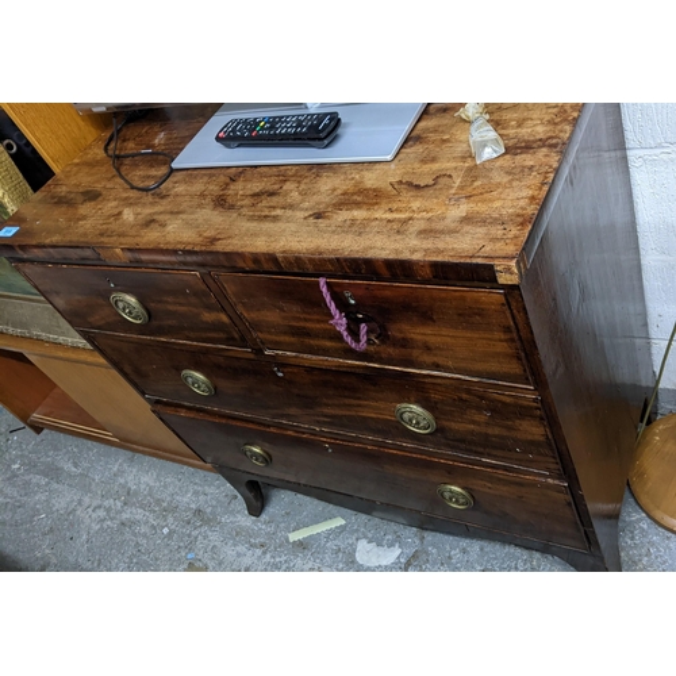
Q1. Let me know the length of the black remote control. Answer in m.
A1. 0.21 meters

Q2. Looking at the picture, what's the actual width of the black remote control in m?
A2. 0.05 meters

